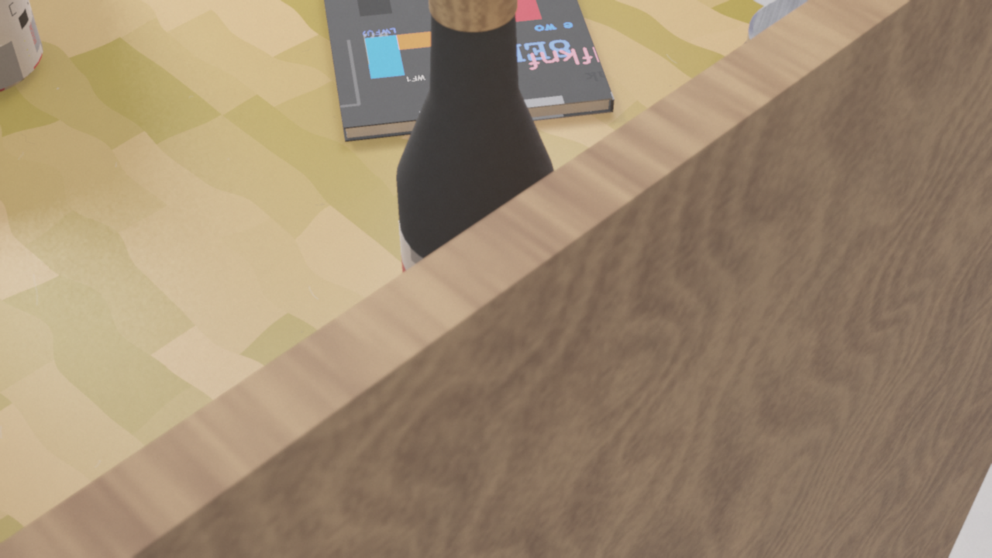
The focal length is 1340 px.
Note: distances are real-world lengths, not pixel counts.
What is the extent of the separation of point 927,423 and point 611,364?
380 millimetres

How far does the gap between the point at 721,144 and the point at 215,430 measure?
14.8cm

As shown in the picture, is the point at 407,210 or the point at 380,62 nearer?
the point at 407,210

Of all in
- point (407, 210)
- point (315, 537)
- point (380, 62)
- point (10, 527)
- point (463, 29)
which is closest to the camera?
point (315, 537)

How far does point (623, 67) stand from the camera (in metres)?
0.777

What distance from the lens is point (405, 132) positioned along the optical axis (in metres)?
0.734

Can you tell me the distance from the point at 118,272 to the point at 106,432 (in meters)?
0.100

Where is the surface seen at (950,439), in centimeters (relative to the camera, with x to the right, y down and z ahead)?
(25.6, 9.1, 75.5)

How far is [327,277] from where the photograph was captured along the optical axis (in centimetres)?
66.0

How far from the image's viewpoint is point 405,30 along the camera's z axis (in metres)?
0.784

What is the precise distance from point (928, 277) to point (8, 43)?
503 millimetres

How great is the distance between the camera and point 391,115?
73.0cm

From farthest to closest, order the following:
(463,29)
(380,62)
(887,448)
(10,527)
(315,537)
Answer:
1. (380,62)
2. (887,448)
3. (10,527)
4. (463,29)
5. (315,537)

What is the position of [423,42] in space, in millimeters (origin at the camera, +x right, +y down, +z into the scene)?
(-42, -137, 776)

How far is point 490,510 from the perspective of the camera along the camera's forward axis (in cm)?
35.7

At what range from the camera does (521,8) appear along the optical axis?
0.800 m

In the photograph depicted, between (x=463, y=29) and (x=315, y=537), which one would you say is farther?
(x=463, y=29)

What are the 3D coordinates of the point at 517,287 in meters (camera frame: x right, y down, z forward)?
(0.005, 0.002, 0.303)

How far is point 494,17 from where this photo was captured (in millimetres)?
439

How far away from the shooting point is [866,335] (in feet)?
1.719

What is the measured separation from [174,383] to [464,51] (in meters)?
0.248

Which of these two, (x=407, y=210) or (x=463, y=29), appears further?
(x=407, y=210)

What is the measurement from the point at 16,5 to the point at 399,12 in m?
0.215
